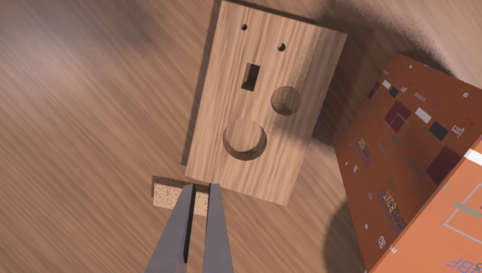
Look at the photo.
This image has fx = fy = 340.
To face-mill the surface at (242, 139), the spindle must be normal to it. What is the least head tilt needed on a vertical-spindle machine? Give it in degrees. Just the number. 0
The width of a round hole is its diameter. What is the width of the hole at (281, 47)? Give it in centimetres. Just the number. 0.6
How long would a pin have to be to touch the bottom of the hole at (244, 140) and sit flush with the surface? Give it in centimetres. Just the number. 1.4
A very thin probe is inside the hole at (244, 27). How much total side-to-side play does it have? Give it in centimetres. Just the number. 0.4
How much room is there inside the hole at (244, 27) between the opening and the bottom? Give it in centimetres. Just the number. 0.7
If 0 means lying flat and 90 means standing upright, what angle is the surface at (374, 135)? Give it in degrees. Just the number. 90
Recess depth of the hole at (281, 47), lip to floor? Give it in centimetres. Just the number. 0.7
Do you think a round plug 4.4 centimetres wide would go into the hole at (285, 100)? Nope.
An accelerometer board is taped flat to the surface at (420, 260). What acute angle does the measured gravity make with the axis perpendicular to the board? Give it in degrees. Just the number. 0
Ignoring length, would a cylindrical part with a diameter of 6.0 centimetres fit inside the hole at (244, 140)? Nope.
